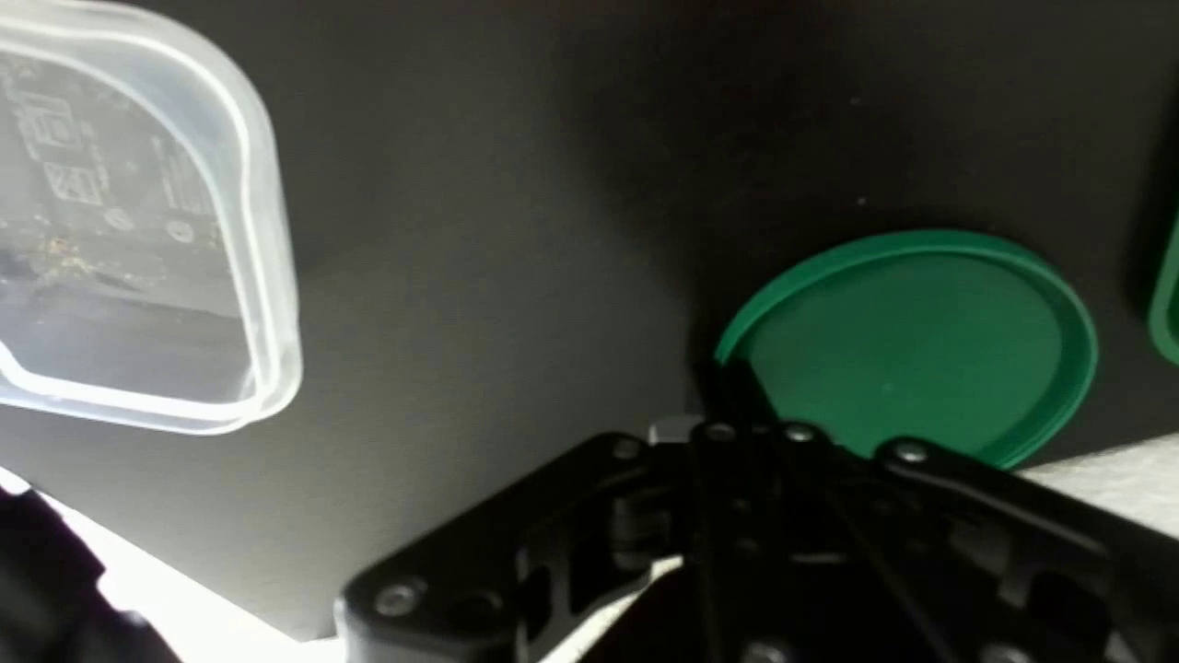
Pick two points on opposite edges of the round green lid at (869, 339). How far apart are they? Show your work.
Physical size ≈ 8.6 cm
Endpoints: (727, 329), (1096, 357)
Size in pixels = √((1096 - 727)² + (357 - 329)²) = 370 px
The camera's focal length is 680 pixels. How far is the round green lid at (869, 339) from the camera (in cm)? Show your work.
Distance from the camera = focal length × physical size / size in pixels = 680 × 8.6 / 370 = 15.8 cm
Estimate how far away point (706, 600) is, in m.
0.077
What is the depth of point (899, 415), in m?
0.179
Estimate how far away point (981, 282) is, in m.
0.151
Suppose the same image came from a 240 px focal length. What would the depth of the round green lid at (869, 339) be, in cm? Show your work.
Distance from the camera = focal length × physical size / size in pixels = 240 × 8.6 / 370 = 5.6 cm
